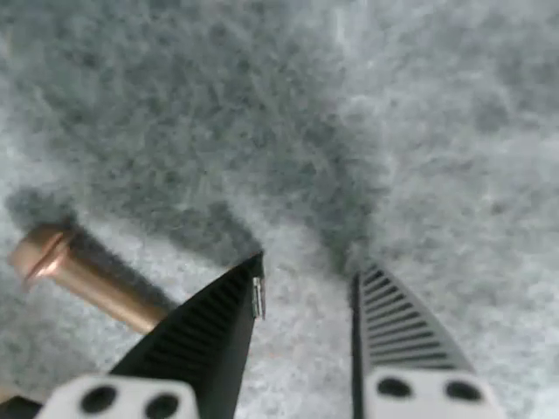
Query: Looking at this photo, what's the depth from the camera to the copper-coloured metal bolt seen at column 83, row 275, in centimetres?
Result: The depth of the copper-coloured metal bolt seen at column 83, row 275 is 11.9 cm.
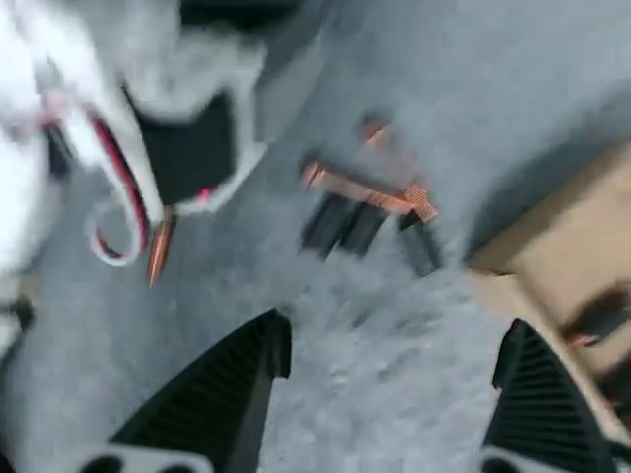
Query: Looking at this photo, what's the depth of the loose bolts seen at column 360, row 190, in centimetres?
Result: The depth of the loose bolts seen at column 360, row 190 is 27.9 cm.
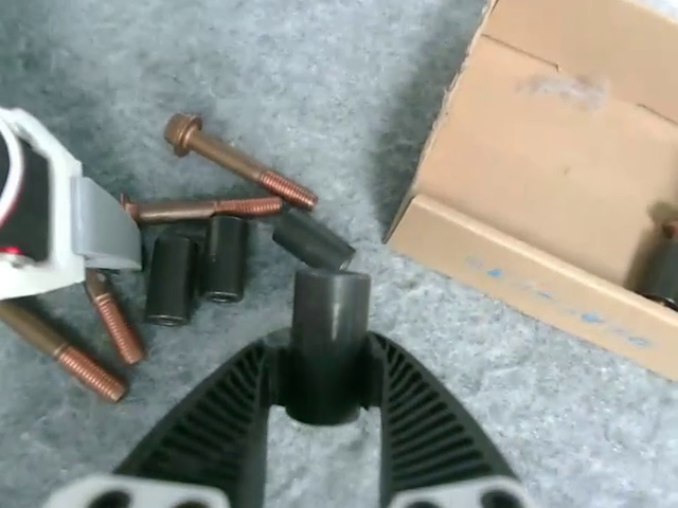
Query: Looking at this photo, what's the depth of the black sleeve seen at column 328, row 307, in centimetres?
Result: The depth of the black sleeve seen at column 328, row 307 is 10.8 cm.
